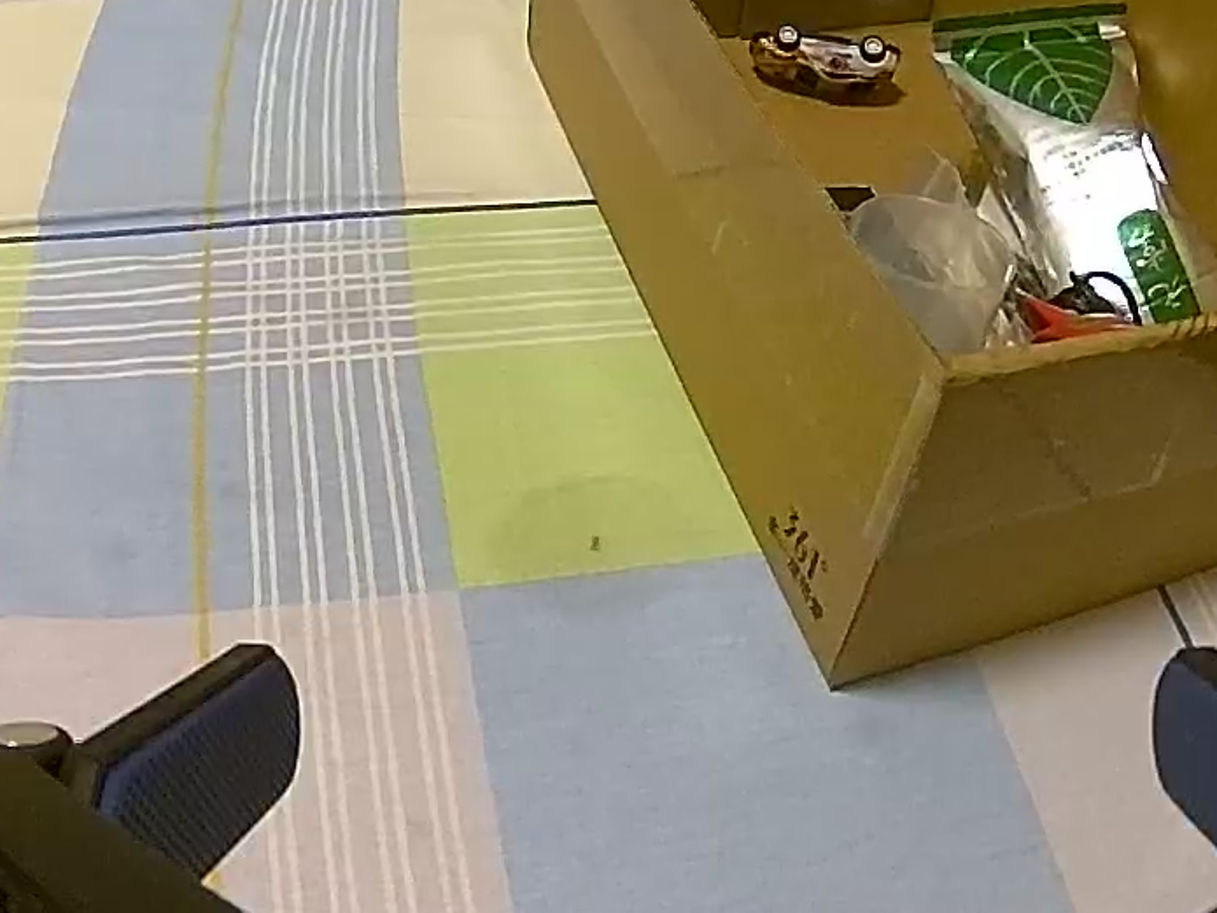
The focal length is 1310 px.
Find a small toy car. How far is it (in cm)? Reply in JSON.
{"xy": [808, 65], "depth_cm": 56.3}
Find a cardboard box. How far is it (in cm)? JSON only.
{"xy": [934, 500], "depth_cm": 30.8}
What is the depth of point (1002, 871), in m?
0.330
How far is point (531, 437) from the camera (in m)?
0.416
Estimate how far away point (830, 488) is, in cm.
33.8
